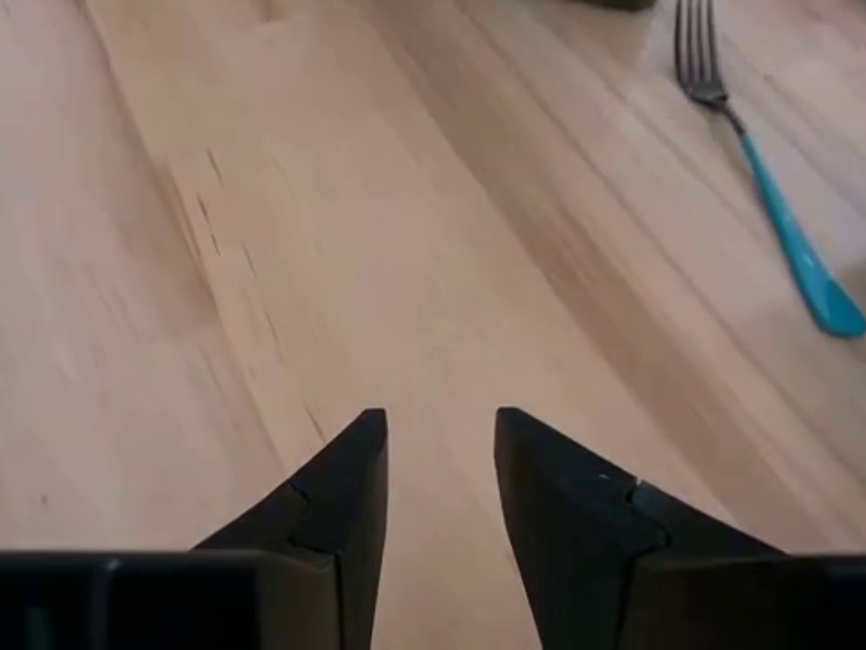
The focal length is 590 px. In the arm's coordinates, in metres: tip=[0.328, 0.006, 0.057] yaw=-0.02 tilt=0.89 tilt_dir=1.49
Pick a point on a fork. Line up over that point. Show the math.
Fork: pixel (838, 316)
Going straight down, the gripper lands at: (414, 511)
Error right in the image: about 0.157 m
Error up in the image: about 0.072 m
Image right, in the arm's axes = (cos(yaw), sin(yaw)) = (cos(-0.02), sin(-0.02)) = (1.000, -0.020)
Image up, in the arm's axes = (-sin(yaw), cos(yaw)) = (0.020, 1.000)
Move = error right * image right + error up * image up = 0.157 * (1.000, -0.020) + 0.072 * (0.020, 1.000) = (0.158, 0.069) m
Goal = tip + move = (0.328, 0.006) + (0.158, 0.069) = (0.486, 0.075) m
Length of the move = sqrt(0.158^2 + 0.069^2) = 0.172 m
Already lined up (within 0.02 m)? 0.172 >= 0.02, so no
